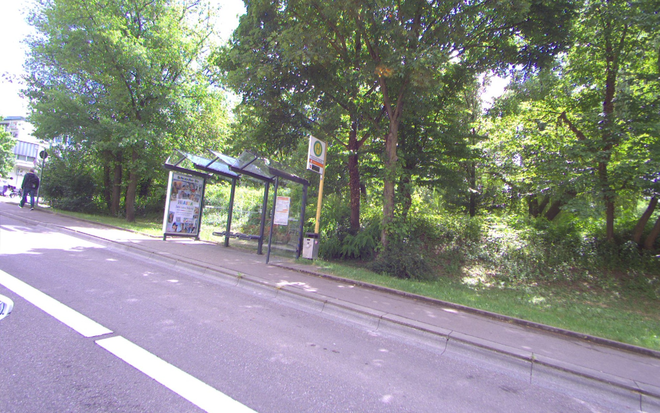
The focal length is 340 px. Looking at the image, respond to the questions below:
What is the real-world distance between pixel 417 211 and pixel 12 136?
195ft

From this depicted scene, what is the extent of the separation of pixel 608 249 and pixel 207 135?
21.0 m

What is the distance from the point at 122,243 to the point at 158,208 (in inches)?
514

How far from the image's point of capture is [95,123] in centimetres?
1416

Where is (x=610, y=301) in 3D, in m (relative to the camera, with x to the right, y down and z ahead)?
(7.11, 2.10, 8.66)

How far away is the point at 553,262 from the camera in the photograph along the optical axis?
1088cm

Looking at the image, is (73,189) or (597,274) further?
(73,189)

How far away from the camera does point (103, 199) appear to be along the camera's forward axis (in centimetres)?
1969

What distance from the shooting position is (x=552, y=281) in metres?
9.84

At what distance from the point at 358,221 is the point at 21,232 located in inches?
430

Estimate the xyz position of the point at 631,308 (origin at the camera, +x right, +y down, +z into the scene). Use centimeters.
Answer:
(726, 216, 821)

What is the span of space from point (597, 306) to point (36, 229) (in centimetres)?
1623

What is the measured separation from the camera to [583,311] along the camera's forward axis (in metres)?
7.28

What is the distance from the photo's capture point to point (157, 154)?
16.2 meters

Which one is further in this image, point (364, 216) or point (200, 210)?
point (364, 216)

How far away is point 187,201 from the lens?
11.8 metres

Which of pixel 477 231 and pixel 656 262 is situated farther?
pixel 477 231

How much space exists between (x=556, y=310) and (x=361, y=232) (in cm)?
713

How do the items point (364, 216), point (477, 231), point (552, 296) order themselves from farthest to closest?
point (364, 216) → point (477, 231) → point (552, 296)

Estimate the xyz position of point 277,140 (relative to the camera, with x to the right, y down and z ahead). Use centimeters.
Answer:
(-213, -289, 1350)

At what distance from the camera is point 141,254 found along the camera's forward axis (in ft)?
27.5

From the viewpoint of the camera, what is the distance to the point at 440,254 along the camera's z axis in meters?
12.2

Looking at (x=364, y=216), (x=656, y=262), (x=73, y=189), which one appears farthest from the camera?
(x=73, y=189)
